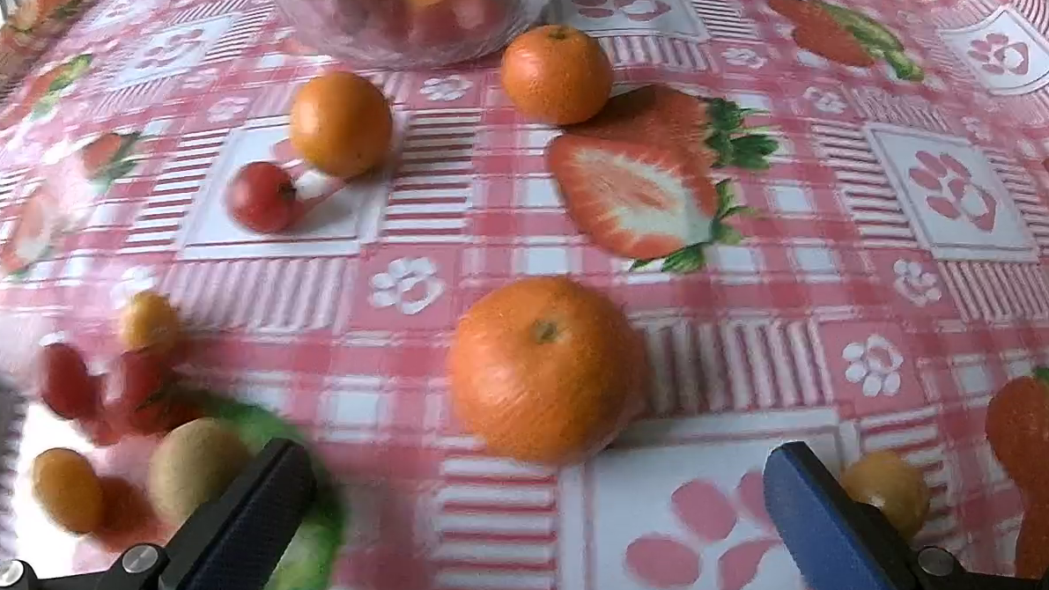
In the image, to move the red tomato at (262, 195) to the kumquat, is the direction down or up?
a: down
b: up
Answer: a
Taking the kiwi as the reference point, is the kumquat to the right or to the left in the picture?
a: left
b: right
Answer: b
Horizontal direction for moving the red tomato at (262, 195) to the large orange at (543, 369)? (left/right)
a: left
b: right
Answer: b
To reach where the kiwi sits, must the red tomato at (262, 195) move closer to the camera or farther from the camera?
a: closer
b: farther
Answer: a
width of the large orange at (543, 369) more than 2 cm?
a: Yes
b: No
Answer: a
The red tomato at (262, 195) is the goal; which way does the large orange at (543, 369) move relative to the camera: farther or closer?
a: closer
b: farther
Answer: b
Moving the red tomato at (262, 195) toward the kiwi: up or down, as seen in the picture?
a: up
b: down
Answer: b
